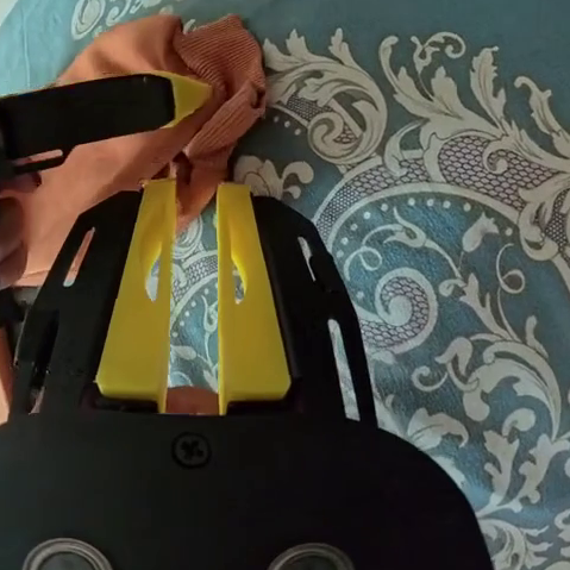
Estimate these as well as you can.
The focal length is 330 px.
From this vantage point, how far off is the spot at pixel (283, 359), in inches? 2.9 in.
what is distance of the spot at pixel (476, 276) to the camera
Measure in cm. Its depth is about 14.2 cm.
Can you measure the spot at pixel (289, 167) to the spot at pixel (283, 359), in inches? Around 4.9 in, point to point.
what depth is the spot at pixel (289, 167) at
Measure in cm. Maybe 17.2 cm.
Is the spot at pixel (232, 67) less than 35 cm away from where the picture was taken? Yes.
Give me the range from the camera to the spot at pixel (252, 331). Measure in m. Around 0.077 m.
